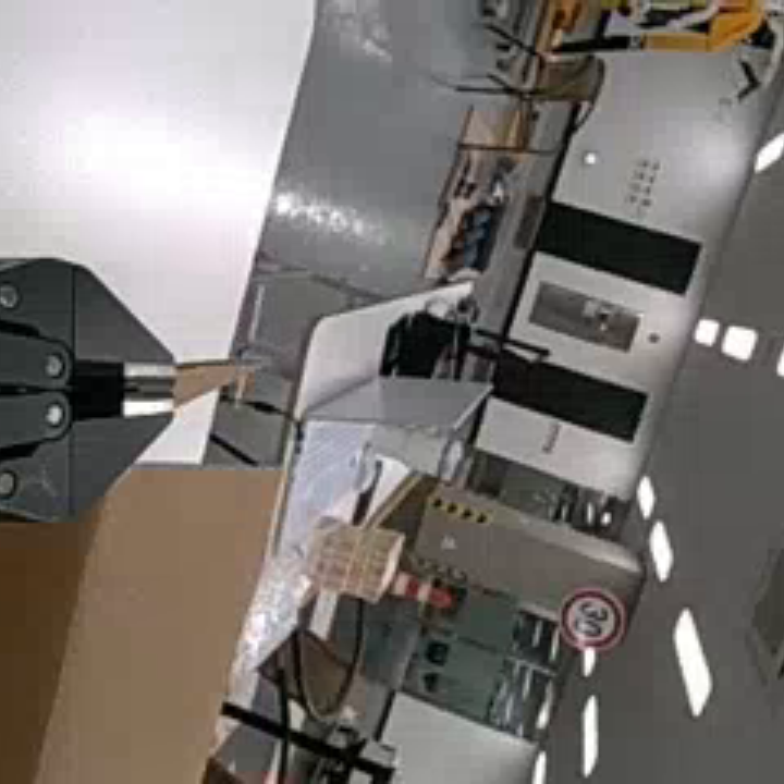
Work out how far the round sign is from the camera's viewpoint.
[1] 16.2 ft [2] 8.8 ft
1
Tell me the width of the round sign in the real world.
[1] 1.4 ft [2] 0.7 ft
1
